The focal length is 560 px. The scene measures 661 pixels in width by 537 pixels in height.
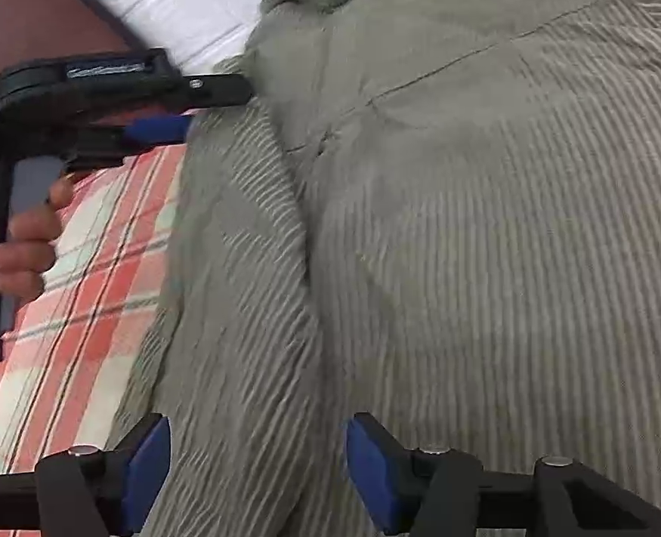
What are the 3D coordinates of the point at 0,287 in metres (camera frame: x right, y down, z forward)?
(-0.160, 0.008, 0.243)

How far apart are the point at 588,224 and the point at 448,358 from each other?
0.06 meters

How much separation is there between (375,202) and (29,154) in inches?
6.91

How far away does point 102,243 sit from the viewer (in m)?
0.47

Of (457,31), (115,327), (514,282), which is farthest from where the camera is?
(115,327)

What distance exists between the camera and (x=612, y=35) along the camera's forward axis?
0.20 metres

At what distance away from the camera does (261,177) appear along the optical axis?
11.83 inches

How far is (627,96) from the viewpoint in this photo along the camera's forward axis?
0.18 m

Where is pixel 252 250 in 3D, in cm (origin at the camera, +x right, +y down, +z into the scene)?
(-3.8, -0.9, 27.7)

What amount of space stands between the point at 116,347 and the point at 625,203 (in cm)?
31.0

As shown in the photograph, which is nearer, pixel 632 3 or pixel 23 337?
pixel 632 3

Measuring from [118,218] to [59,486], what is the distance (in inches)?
16.90

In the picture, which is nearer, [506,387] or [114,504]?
[114,504]

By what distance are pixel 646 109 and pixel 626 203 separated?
0.04 metres

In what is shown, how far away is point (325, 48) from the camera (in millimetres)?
352

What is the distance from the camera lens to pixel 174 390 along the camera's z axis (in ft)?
0.87

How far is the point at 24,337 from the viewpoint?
1.573 ft

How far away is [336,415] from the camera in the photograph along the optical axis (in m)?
0.20

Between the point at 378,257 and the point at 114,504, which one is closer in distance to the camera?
the point at 114,504

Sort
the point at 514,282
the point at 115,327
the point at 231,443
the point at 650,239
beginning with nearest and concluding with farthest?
the point at 650,239, the point at 514,282, the point at 231,443, the point at 115,327

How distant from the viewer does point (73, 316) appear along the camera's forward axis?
0.42m

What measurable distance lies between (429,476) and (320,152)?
22.1cm

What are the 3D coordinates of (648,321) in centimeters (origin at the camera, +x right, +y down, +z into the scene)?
(9.1, 1.4, 14.2)
